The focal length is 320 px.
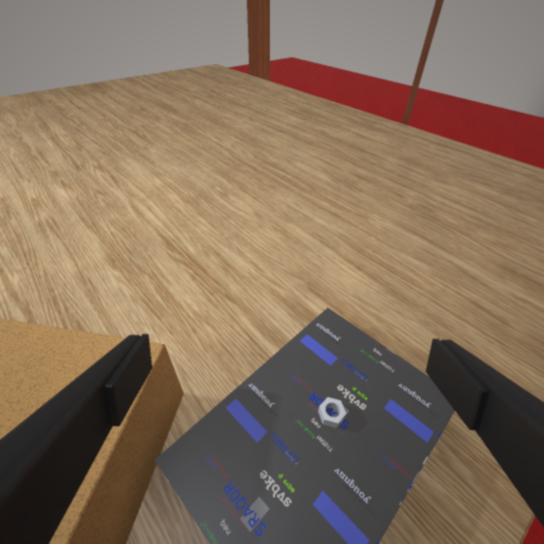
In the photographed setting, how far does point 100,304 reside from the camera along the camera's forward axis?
1.092 ft

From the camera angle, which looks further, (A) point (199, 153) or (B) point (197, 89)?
(B) point (197, 89)

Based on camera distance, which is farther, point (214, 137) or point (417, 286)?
point (214, 137)

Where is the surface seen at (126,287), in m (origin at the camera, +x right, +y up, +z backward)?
(-0.160, -0.017, -0.351)

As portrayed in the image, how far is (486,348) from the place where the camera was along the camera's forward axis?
299mm

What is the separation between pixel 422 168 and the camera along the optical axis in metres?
0.570

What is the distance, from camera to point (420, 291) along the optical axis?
13.82 inches

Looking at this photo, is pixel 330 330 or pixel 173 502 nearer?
pixel 173 502

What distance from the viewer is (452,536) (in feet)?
0.654

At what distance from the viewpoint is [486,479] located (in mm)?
222

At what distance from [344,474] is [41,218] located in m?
0.485

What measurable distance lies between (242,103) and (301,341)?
756 millimetres

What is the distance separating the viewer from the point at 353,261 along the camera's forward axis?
0.386 metres

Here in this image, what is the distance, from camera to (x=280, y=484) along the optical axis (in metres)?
0.196

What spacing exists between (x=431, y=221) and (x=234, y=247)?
0.280 meters

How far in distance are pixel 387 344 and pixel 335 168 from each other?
36.5 centimetres

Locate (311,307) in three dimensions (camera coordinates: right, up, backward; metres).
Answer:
(0.041, -0.037, -0.333)

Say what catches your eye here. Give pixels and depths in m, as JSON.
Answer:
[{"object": "nut", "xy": [335, 406], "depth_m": 0.226}, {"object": "book", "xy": [302, 461], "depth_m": 0.205}]
